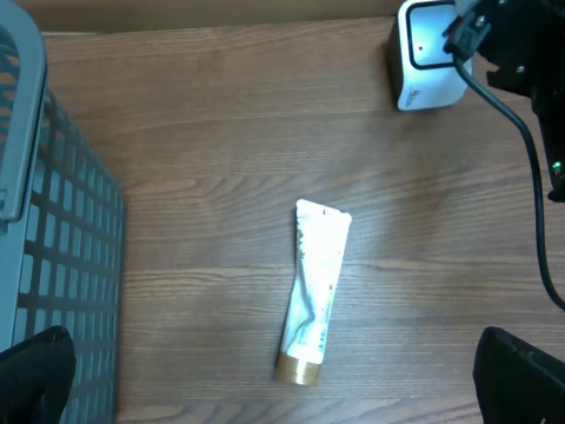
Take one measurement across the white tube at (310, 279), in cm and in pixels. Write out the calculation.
Actual size ≈ 20.8 cm
Endpoints: (290, 382), (325, 206)
Size in the image = sqrt((325 - 290)^2 + (382 - 206)^2) = 179 px
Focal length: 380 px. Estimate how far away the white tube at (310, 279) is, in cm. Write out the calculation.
Depth = focal length * actual size / size in the image = 380 * 20.8 / 179 = 44.2 cm
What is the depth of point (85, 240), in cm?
36.5
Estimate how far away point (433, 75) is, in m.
0.48
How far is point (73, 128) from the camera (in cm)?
34.6
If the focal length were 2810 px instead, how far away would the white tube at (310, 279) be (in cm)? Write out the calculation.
Depth = focal length * actual size / size in the image = 2810 * 20.8 / 179 = 326.5 cm
